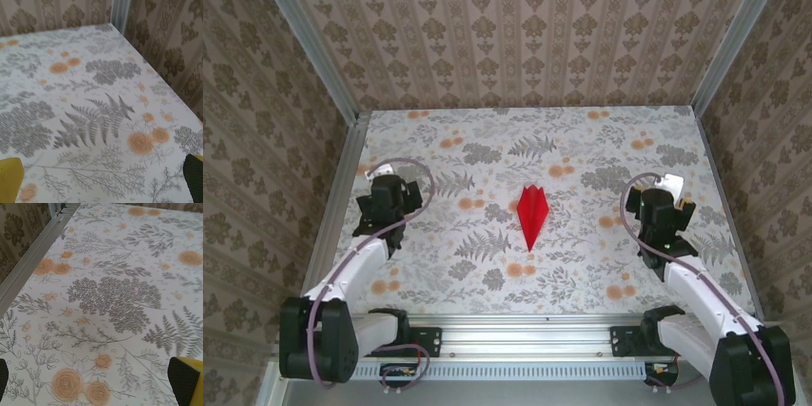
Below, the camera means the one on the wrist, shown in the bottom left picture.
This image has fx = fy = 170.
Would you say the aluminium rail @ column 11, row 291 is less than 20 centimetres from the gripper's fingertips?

No.

